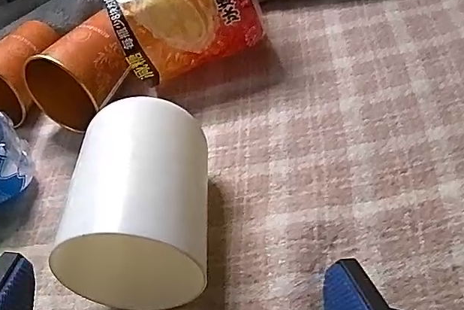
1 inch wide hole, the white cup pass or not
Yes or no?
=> no
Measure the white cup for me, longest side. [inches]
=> Best guess, 4.3 inches.
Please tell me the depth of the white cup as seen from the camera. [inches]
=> It's about 7.4 inches away.
